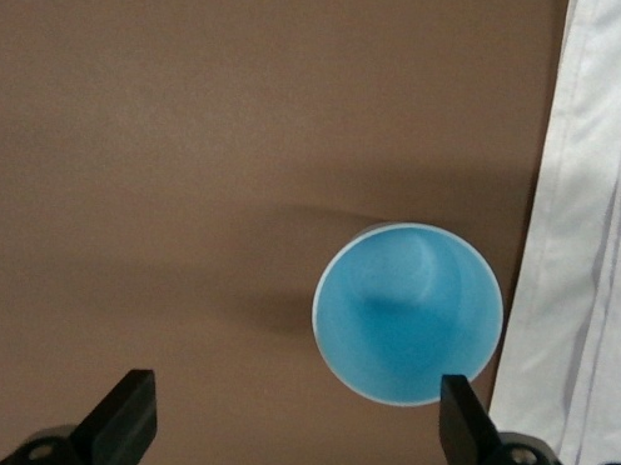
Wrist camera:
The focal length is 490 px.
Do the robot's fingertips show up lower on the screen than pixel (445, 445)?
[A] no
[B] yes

A

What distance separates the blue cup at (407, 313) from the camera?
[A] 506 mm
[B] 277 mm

B

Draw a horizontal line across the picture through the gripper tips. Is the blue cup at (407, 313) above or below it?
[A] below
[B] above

B

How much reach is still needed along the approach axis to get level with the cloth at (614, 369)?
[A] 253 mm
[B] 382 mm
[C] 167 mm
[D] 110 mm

D

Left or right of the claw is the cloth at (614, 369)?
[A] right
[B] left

A

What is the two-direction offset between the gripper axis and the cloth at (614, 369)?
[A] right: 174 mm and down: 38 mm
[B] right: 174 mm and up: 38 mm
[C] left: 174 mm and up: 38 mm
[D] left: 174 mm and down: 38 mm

A

